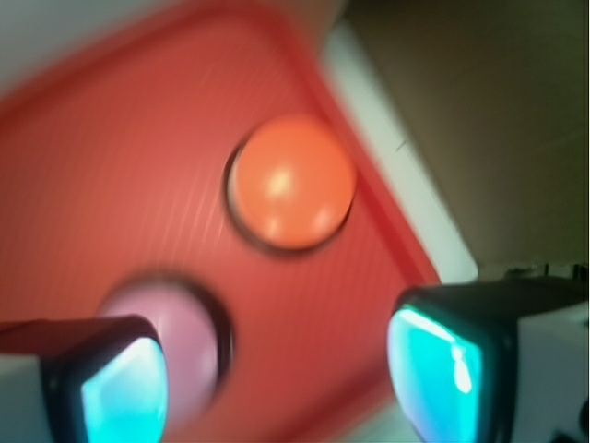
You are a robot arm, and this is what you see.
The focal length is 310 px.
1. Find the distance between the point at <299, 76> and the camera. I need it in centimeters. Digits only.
21.7
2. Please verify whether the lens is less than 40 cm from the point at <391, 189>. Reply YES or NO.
YES
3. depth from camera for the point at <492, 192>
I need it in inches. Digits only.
7.7
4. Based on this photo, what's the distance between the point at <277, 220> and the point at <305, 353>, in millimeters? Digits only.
95
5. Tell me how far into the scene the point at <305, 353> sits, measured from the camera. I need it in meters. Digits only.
0.201
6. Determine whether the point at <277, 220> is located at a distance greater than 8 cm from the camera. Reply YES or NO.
YES
